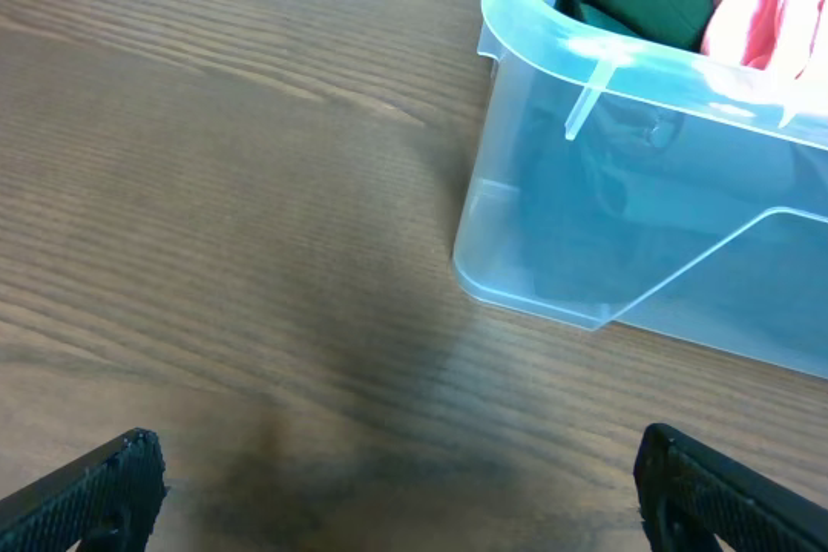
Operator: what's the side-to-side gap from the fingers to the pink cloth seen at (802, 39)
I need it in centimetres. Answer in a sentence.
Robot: Compared with the fingertips, the pink cloth seen at (802, 39) sits off to the side by 13.2 cm right.
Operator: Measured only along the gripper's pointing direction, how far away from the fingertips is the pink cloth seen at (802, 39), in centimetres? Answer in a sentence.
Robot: To be level with the pink cloth seen at (802, 39), the gripper must still advance 10.3 cm.
